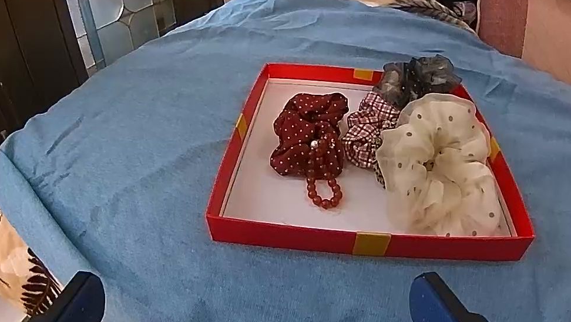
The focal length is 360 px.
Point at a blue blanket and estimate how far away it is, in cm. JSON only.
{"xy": [106, 183], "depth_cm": 34.4}
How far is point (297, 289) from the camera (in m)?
0.244
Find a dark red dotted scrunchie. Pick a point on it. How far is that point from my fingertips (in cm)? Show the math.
Where the fingertips would meet: at (257, 263), depth: about 13.1 cm
Dark red dotted scrunchie: at (308, 151), depth: about 32.3 cm
Ahead = object depth - fingertip depth = 32.3 - 13.1 = 19.2 cm
Right of the fingertips: about 4.5 cm
Down from the fingertips: about -5.0 cm
Total distance = sqrt(ahead^2 + right^2 + down^2) = sqrt(19.2^2 + 4.5^2 + (-5.0)^2) = 20.3 cm
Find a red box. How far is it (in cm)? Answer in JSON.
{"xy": [259, 207], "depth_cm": 30.4}
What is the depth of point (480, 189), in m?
0.246
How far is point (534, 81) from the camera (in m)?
0.481
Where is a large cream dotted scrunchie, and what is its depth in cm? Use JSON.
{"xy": [432, 162], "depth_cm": 27.3}
